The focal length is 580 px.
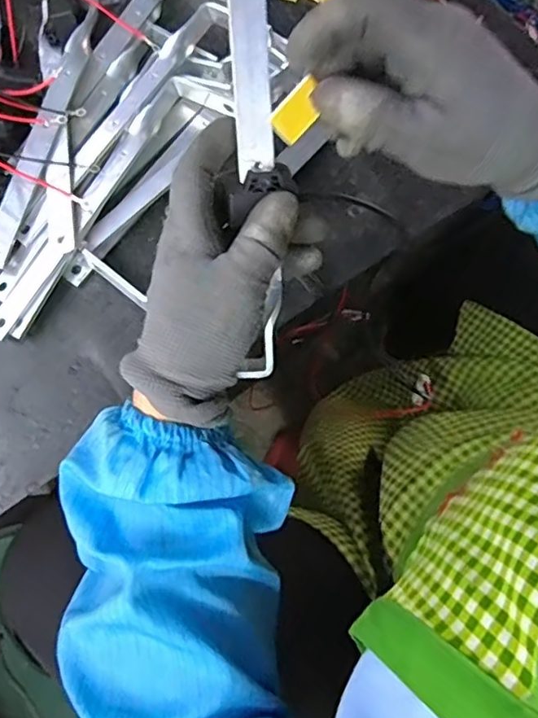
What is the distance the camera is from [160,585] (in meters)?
0.294

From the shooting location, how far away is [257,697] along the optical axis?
0.307 meters

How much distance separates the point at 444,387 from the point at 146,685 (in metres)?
0.469

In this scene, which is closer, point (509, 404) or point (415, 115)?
point (415, 115)

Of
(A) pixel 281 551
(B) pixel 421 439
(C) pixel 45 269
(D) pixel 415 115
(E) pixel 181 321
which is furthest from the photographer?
(B) pixel 421 439

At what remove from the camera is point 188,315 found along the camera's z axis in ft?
0.915

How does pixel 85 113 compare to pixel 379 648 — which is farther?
pixel 85 113

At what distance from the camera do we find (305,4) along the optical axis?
48.6 cm

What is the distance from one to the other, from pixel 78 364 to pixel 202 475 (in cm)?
17.9

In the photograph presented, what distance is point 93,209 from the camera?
41.5 centimetres

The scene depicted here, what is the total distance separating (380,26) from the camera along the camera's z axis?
0.234m

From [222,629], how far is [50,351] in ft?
0.731

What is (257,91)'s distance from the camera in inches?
11.81

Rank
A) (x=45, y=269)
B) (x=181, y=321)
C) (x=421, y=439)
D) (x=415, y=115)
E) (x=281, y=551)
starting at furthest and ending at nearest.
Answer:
(x=421, y=439) > (x=281, y=551) > (x=45, y=269) > (x=181, y=321) > (x=415, y=115)

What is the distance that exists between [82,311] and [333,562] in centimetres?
27.1

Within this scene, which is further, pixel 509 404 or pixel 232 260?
pixel 509 404

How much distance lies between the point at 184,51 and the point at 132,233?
15.4cm

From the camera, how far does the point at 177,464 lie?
0.285 m

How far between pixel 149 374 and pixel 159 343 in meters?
0.016

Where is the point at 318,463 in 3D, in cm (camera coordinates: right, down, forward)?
(4.8, 10.4, 63.3)

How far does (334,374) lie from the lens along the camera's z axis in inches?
47.84

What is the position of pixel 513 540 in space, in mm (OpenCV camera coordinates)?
(97, 70, 259)

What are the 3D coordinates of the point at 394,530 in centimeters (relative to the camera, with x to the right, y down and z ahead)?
(9.4, 12.8, 48.4)
